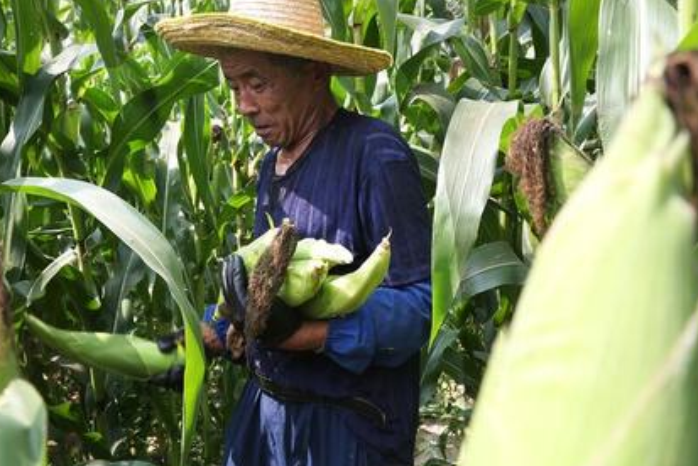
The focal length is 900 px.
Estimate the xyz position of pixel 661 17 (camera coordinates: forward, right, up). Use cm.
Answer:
(119, 39, 27)

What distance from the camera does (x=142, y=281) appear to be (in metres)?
2.41

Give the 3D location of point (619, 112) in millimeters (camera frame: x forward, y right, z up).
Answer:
(1169, 338, 151)

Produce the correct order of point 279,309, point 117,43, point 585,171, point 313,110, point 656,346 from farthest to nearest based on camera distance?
point 117,43 → point 313,110 → point 279,309 → point 585,171 → point 656,346

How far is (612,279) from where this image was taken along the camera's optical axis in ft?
0.97

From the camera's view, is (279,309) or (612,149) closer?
(612,149)

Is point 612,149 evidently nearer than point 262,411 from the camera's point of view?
Yes

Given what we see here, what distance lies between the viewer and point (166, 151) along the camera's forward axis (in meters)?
2.31

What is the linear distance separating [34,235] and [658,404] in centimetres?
230

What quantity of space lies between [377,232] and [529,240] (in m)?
0.30

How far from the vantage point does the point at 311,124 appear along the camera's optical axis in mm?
1832

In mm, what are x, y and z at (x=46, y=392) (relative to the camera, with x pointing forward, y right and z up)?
(2110, -726, -383)

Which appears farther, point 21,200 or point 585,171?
point 21,200

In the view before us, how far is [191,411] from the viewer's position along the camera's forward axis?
870 mm

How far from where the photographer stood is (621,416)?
294 millimetres

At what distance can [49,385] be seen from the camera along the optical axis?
228 cm

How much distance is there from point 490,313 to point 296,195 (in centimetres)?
84

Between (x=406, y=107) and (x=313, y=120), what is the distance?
1.64 ft

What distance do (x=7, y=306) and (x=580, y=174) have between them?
1.99 feet

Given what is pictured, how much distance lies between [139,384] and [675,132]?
2.19 meters

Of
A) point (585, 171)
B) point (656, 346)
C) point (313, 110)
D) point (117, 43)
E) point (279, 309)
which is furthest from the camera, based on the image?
point (117, 43)

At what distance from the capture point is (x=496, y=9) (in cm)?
216

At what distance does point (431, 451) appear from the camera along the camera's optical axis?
10.4ft
